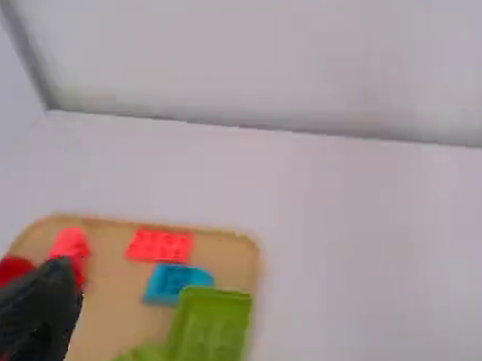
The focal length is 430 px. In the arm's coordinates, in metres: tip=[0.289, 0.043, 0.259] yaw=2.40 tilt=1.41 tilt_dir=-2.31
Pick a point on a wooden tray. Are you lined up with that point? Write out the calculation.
Wooden tray: pixel (104, 328)
Going straight down, the gripper lands: below the picture
Error right in the picture ≈ -0.176 m
Error up in the picture ≈ 0.152 m
Picture right, in the arm's axes = (cos(yaw), sin(yaw)) = (cos(2.40), sin(2.40)) = (-0.737, 0.675)
Picture up, in the arm's axes = (-sin(yaw), cos(yaw)) = (-0.675, -0.737)
Move = error right × picture right + error up × picture up = -0.176 × (-0.737, 0.675) + 0.152 × (-0.675, -0.737) = (0.027, -0.231) m
Goal = tip + move = (0.289, 0.043) + (0.027, -0.231) = (0.316, -0.188) m
Distance to move = √(0.027² + (-0.231)²) = 0.233 m
Lined up (within 0.02 m)? 0.233 ≥ 0.02, so no
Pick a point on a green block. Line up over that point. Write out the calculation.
Green block: pixel (211, 330)
Going straight down, the gripper lands: below the picture
Error right in the picture ≈ -0.073 m
Error up in the picture ≈ 0.136 m
Picture right, in the arm's axes = (cos(yaw), sin(yaw)) = (cos(2.40), sin(2.40)) = (-0.737, 0.675)
Picture up, in the arm's axes = (-sin(yaw), cos(yaw)) = (-0.675, -0.737)
Move = error right × picture right + error up × picture up = -0.073 × (-0.737, 0.675) + 0.136 × (-0.675, -0.737) = (-0.038, -0.150) m
Goal = tip + move = (0.289, 0.043) + (-0.038, -0.150) = (0.251, -0.107) m
Distance to move = √((-0.038)² + (-0.150)²) = 0.155 m
Lined up before moving (within 0.02 m)? 0.155 ≥ 0.02, so no
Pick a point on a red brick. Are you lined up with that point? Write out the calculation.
Red brick: pixel (159, 244)
Going straight down, the gripper lands: below the picture
Error right in the picture ≈ -0.142 m
Error up in the picture ≈ 0.237 m
Picture right, in the arm's axes = (cos(yaw), sin(yaw)) = (cos(2.40), sin(2.40)) = (-0.737, 0.675)
Picture up, in the arm's axes = (-sin(yaw), cos(yaw)) = (-0.675, -0.737)
Move = error right × picture right + error up × picture up = -0.142 × (-0.737, 0.675) + 0.237 × (-0.675, -0.737) = (-0.055, -0.271) m
Goal = tip + move = (0.289, 0.043) + (-0.055, -0.271) = (0.234, -0.228) m
Distance to move = √((-0.055)² + (-0.271)²) = 0.277 m
Lined up (within 0.02 m)? 0.277 ≥ 0.02, so no
